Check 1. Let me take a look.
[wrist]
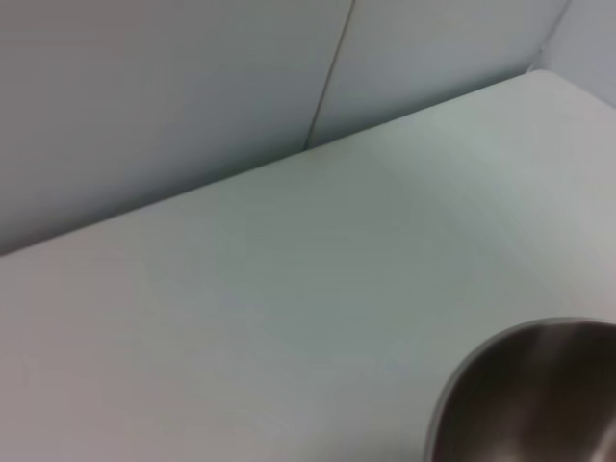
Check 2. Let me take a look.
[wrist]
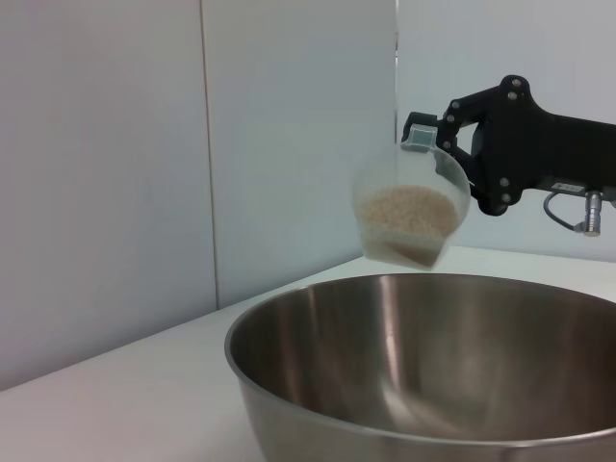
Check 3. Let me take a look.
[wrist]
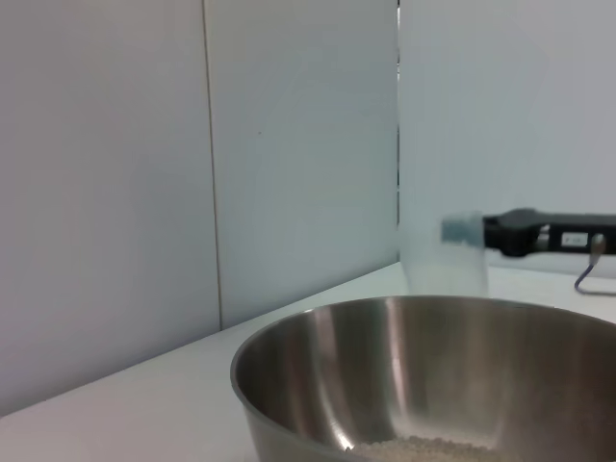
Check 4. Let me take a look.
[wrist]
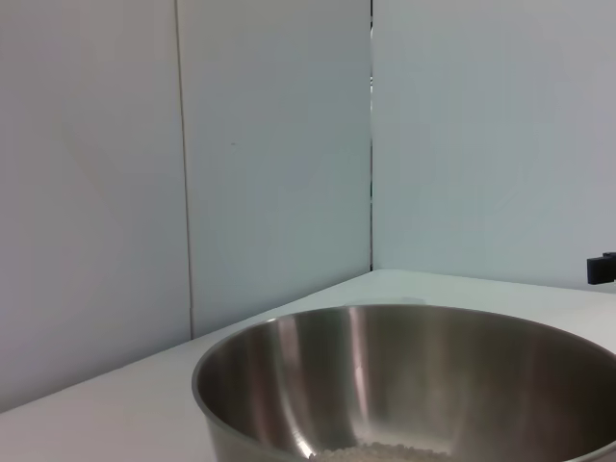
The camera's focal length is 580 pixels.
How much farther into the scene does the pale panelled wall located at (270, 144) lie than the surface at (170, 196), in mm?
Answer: ~124 mm.
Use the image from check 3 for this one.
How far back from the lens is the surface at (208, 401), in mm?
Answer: ~476 mm.
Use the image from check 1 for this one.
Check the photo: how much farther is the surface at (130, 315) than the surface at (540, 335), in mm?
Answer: ~63 mm.
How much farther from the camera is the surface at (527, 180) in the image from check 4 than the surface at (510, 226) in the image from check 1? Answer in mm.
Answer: 365 mm.
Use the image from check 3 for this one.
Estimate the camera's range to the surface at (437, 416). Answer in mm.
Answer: ~344 mm.
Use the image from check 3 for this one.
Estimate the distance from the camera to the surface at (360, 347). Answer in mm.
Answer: ~345 mm.
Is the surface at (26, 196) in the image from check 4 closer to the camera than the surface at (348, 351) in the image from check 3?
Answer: No.
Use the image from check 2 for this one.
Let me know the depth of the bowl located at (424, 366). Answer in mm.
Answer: ~350 mm.
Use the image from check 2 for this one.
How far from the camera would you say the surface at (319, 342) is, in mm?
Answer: ~334 mm.
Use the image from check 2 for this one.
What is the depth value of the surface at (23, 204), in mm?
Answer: ~470 mm.
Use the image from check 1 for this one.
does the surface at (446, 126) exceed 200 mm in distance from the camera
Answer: Yes.
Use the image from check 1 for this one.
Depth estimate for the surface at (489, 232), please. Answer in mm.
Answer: ~454 mm.
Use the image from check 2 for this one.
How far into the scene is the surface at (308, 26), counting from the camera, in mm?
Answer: ~721 mm.
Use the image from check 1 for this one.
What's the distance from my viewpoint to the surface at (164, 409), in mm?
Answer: ~292 mm.
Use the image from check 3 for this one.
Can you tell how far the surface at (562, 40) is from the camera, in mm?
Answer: ~783 mm.
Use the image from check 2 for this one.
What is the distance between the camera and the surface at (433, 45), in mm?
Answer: ~885 mm.
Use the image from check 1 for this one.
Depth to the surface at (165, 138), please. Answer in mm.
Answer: ~376 mm.
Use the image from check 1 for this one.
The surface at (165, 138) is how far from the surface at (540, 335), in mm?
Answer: ~248 mm.
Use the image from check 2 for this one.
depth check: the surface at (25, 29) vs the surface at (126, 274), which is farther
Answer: The surface at (126, 274).
